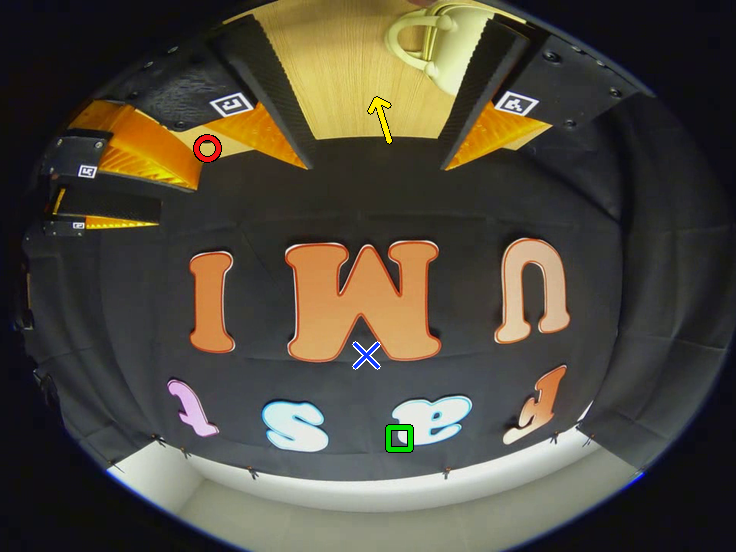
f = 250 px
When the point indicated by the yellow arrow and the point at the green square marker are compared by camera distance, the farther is the point at the green square marker.
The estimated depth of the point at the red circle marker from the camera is fifty-seven centimetres.
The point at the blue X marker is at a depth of fifty-nine centimetres.
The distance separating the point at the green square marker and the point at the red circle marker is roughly one hundred twenty-one centimetres.
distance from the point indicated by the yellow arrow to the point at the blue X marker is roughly seventy-four centimetres
